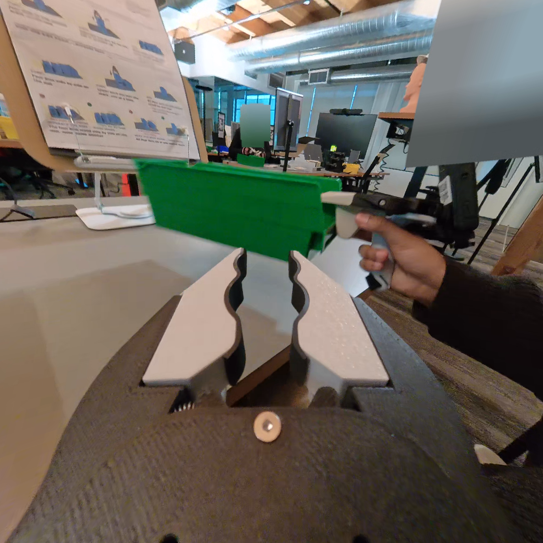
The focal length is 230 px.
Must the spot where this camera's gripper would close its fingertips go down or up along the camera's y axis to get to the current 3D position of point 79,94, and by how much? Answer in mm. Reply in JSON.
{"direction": "up", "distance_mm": 307}

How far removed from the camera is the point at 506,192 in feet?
12.985

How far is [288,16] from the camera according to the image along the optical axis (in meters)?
4.685

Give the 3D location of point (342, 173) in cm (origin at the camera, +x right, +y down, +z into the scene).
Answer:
(110.9, -153.6, 358.1)

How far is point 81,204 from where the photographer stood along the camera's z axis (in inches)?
24.49

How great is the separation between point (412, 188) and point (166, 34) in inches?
66.19

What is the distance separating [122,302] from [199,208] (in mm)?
163

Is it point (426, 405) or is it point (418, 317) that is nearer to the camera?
point (426, 405)

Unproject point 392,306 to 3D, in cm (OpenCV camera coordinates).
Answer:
(90.3, 26.1, 170.2)

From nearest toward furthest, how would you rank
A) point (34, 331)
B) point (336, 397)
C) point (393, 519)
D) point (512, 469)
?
point (393, 519) → point (336, 397) → point (512, 469) → point (34, 331)

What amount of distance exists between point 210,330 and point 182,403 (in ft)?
0.078

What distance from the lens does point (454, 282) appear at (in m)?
0.248

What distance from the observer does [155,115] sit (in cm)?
49.9

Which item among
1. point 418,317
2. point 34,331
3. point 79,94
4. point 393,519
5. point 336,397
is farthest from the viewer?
point 79,94

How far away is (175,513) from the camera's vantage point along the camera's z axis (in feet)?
0.128

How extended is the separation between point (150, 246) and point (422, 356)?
1492mm

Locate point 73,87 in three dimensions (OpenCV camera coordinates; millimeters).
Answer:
(-354, -328, 407)

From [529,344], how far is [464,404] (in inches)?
47.02

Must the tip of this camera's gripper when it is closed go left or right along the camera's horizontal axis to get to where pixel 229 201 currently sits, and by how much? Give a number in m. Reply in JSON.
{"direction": "left", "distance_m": 0.052}

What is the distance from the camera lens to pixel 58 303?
0.931 feet

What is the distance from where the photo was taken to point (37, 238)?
42.0cm

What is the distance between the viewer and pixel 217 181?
279 mm

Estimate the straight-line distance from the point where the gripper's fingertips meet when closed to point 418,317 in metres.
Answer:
0.253

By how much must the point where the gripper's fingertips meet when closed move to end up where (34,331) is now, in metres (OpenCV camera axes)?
(-0.254, 0.078, 0.092)

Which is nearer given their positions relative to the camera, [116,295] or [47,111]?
[116,295]

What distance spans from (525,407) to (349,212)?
5.090ft

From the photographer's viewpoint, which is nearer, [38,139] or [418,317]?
[418,317]
